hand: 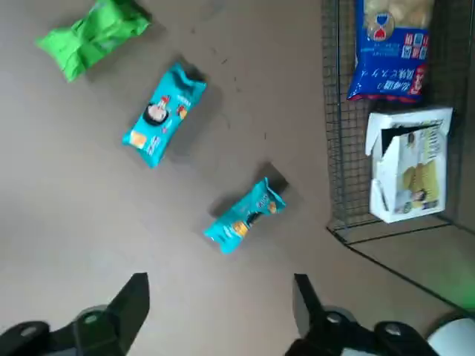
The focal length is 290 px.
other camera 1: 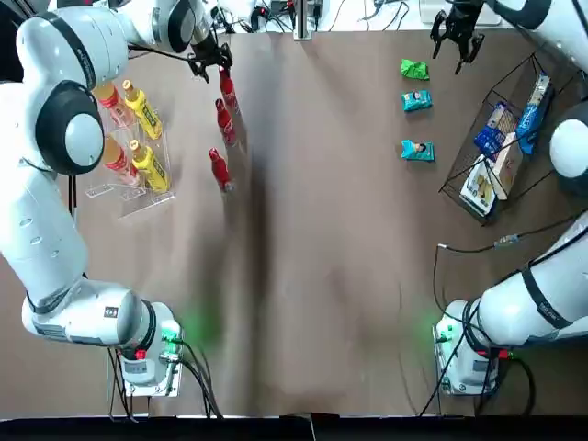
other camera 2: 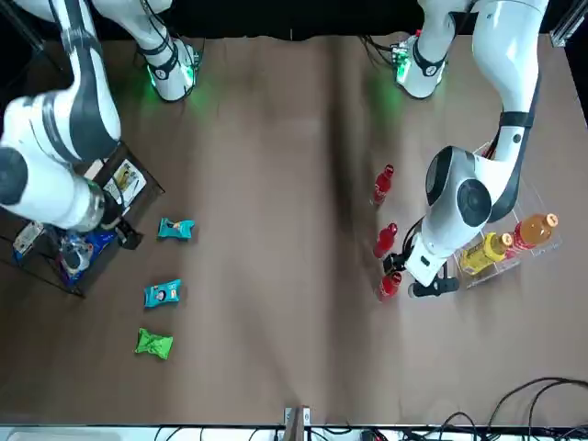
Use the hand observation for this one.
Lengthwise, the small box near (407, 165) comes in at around 156 mm.
